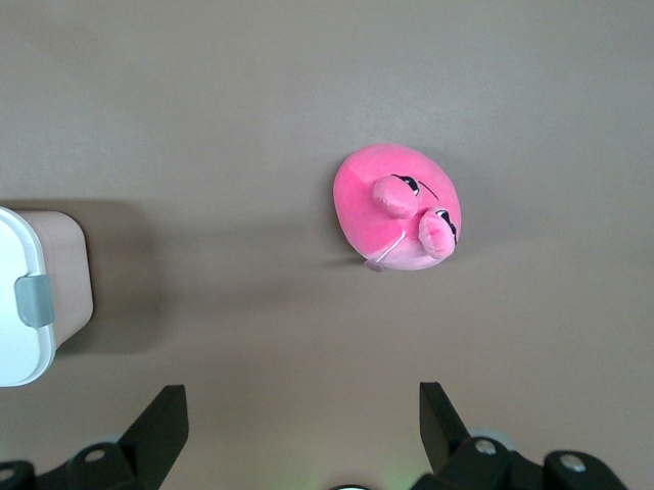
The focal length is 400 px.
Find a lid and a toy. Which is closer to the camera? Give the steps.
Lid: pixel (28, 346), depth ≈ 49.0 cm
Toy: pixel (395, 201), depth ≈ 40.8 cm
Compare the depths: 40.8 < 49.0
Answer: toy
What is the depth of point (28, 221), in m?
0.51
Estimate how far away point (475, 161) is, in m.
0.58
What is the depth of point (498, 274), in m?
0.62
